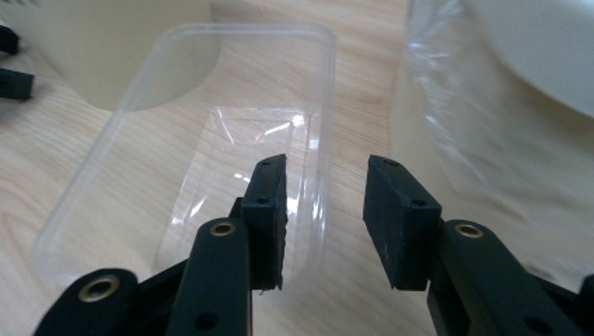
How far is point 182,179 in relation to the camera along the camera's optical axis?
0.210 m

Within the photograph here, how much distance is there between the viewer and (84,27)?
0.194m

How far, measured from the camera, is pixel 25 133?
0.244 m

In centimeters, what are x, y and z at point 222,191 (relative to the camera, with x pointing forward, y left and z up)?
(20.3, 5.0, -1.6)

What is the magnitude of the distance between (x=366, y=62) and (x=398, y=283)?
23.1cm

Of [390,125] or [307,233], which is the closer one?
[307,233]

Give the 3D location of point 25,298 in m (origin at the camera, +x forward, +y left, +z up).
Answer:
(0.170, 0.152, -0.074)

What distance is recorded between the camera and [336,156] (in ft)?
0.703

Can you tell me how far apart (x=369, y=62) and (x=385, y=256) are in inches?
8.80

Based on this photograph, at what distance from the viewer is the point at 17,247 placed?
188mm

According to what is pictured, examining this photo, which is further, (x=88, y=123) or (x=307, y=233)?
(x=88, y=123)

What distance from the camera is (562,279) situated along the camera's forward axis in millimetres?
160

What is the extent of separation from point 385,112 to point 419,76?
0.144 ft

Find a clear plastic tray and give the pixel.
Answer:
(175,140)

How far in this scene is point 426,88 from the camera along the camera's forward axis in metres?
0.233

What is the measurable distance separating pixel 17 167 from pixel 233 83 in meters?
0.171

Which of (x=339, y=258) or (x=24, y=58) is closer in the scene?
(x=339, y=258)

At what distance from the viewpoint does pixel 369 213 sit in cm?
10.8
